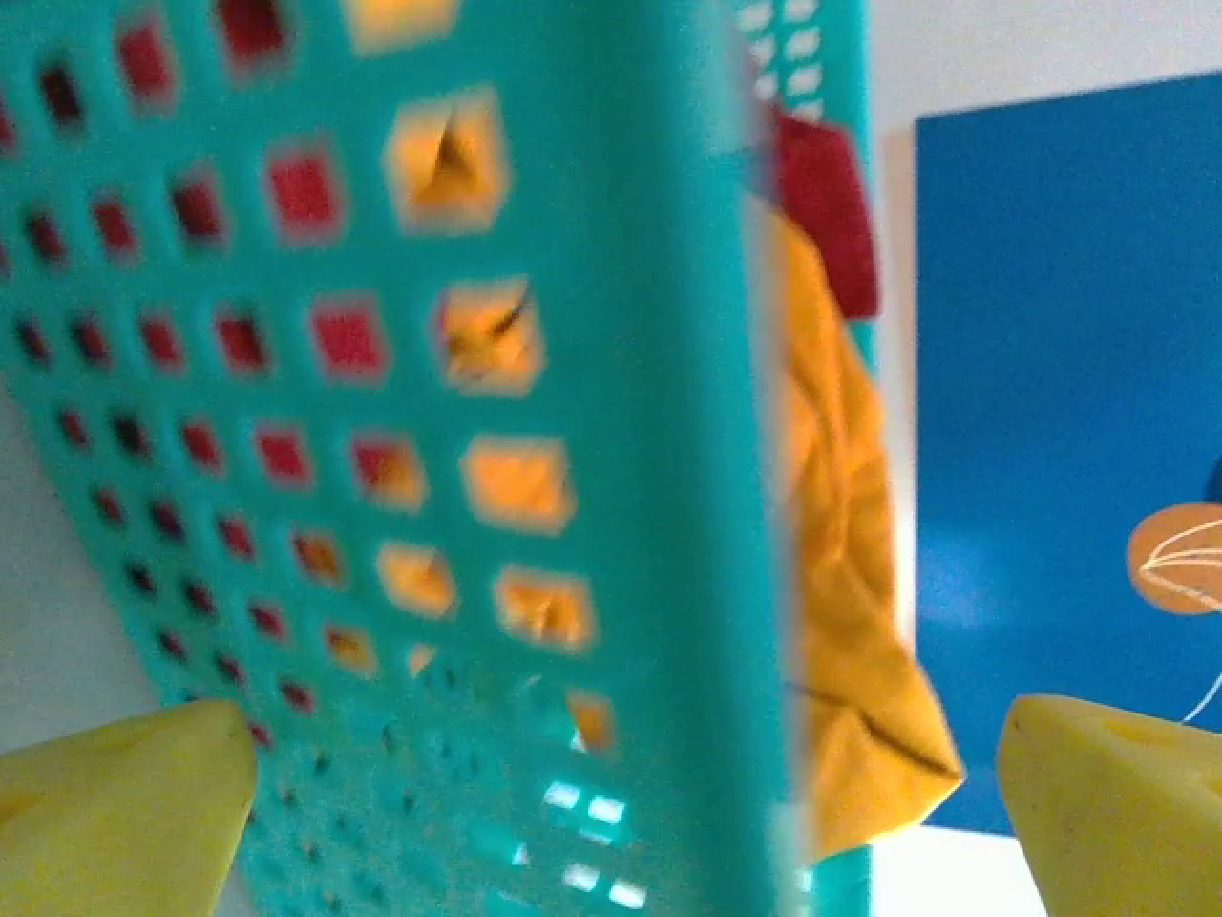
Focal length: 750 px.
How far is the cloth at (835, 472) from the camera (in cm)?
23.0
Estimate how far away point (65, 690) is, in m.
0.102
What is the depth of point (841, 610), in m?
0.254
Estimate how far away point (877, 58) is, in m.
0.356
